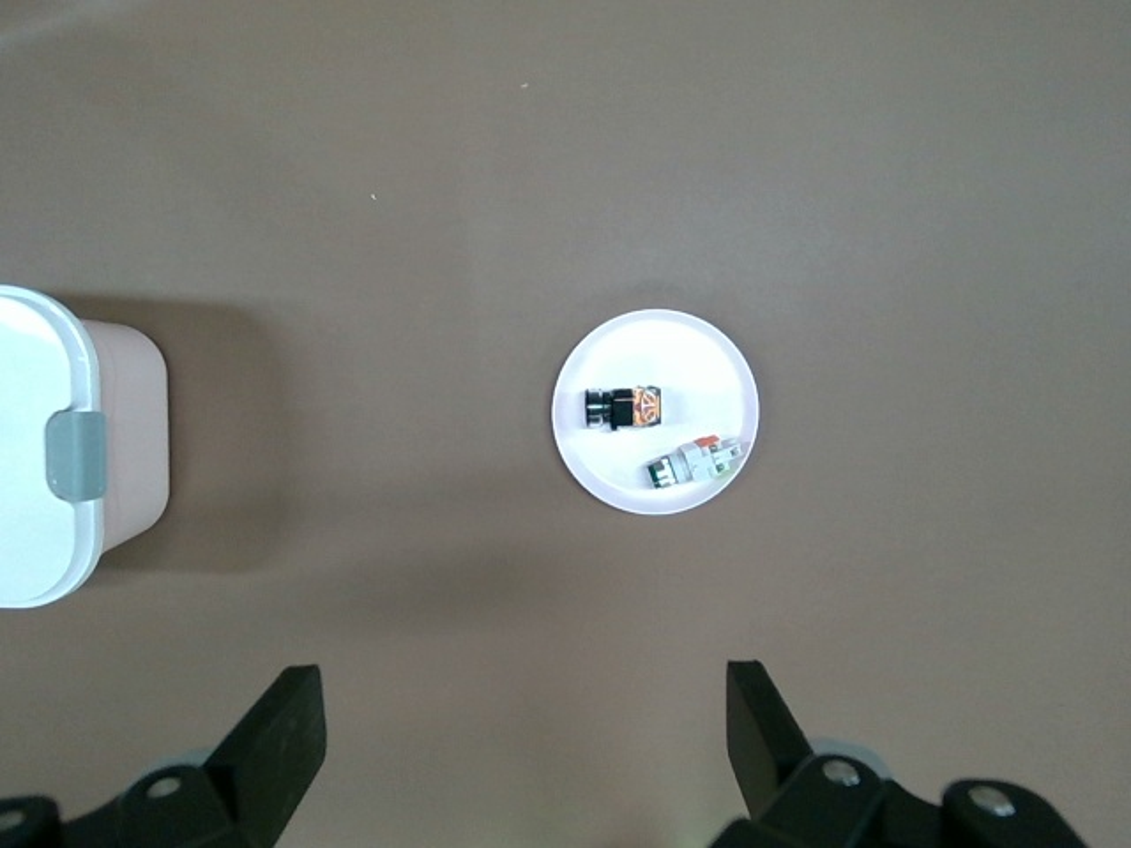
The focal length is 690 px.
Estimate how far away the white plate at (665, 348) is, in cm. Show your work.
Actual span ≈ 18.6 cm
Edge pixels: (582, 485), (728, 339)
Apparent span = √((728 − 582)² + (485 − 339)²) = 206 px
Depth = focal length × actual span ÷ apparent span = 690 × 18.6 ÷ 206 = 62.3 cm
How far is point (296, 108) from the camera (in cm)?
61.0
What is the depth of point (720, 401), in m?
0.623
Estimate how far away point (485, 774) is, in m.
0.671
